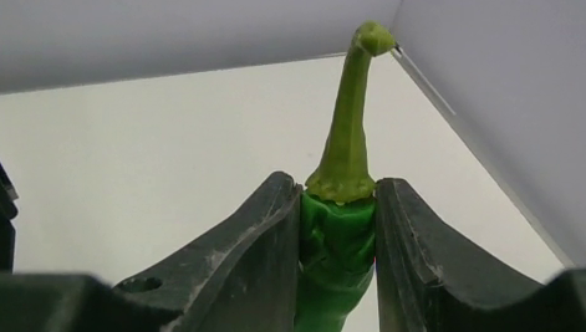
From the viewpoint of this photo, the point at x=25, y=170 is 637 mm away.
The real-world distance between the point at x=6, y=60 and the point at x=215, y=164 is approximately 308 mm.
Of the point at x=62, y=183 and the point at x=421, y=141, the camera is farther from the point at x=421, y=141.
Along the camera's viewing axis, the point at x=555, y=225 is 708 mm out.
